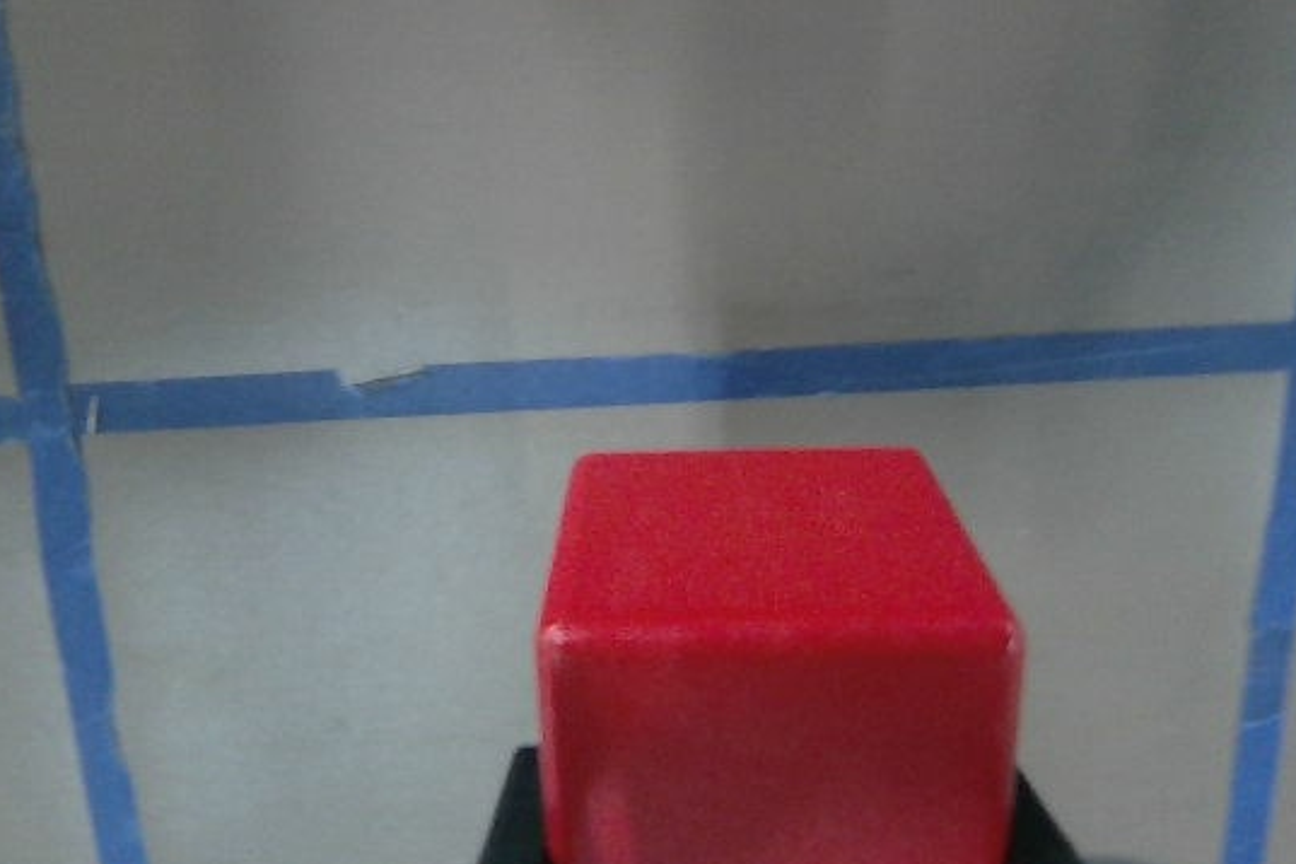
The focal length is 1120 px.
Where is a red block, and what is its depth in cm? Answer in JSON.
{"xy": [783, 645], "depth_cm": 11.6}
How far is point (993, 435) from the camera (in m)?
0.223
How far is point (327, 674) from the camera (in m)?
0.229
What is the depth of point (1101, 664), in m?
0.239
